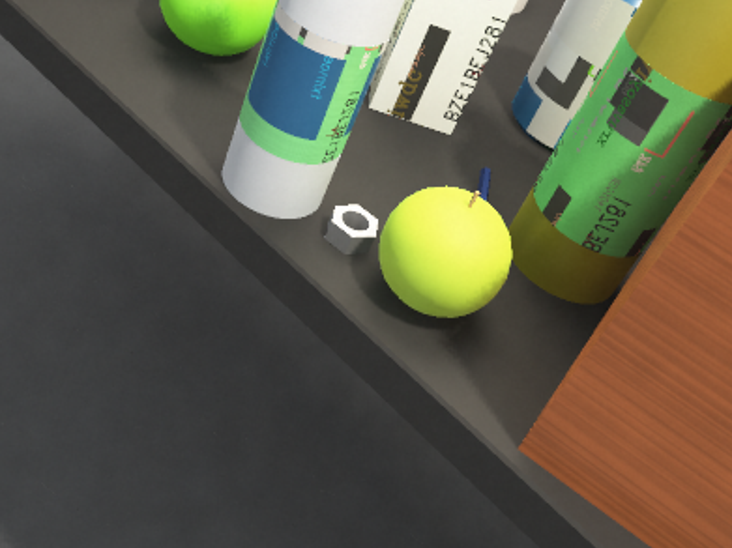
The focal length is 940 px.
I need to know if the bottle at (334,14) is closer than 700 mm to the camera. Write 1 for yes and 0 for no.
Answer: 1
Estimate how far from the lens pixel (691,118) is.
Answer: approximately 472 mm
What's the distance from my viewpoint to pixel (182,459)?
Answer: approximately 1196 mm
Is the distance from the camera to the nut at (351,229) smaller than the distance from the camera to pixel (259,384)? Write 1 for yes and 0 for no.
Answer: 1
When you look at this photo, can you tell me which of the two, pixel (577,457) or pixel (90,266), is positioned farther away from the camera that took it?
Answer: pixel (90,266)
If I'm looking through this camera, how far away is pixel (706,457)?
Answer: approximately 407 mm
